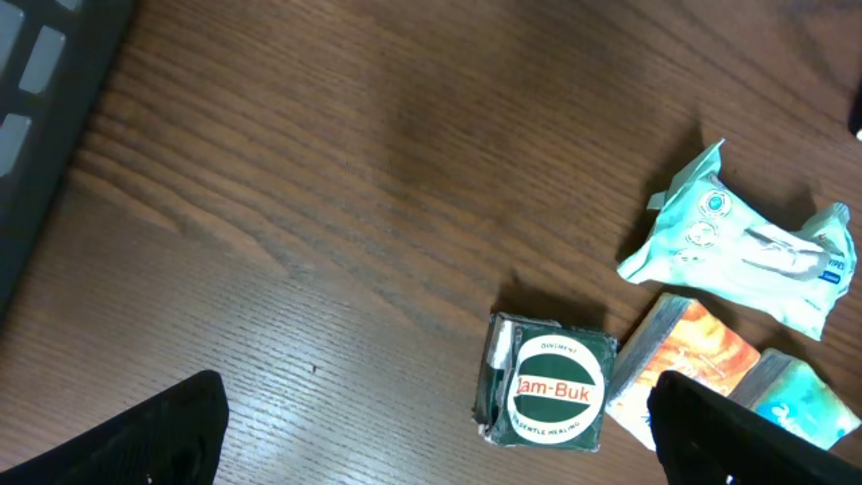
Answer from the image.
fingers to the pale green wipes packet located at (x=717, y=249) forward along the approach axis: 118 mm
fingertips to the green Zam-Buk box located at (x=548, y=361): 137 mm
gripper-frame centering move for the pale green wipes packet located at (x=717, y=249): Right by 139 mm; down by 24 mm
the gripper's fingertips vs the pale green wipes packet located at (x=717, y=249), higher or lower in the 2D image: Lower
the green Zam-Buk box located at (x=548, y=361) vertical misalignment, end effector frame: Down by 76 mm
